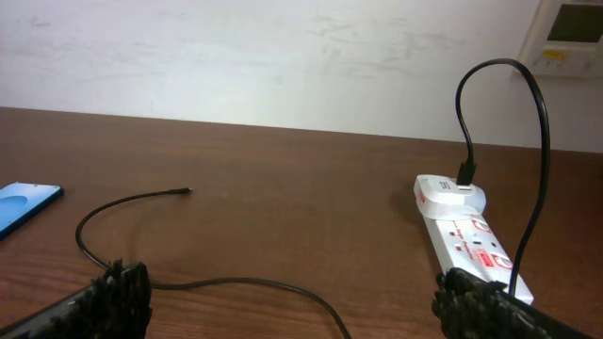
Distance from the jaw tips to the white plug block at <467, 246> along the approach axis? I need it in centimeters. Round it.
approximately 18 centimeters

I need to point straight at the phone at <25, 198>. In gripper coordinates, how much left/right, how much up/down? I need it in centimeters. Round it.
left by 34 centimeters, down by 12 centimeters

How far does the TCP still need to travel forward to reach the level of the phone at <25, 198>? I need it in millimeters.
approximately 253 millimeters

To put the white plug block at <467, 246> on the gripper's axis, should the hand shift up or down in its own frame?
down

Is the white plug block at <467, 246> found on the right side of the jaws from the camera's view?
yep

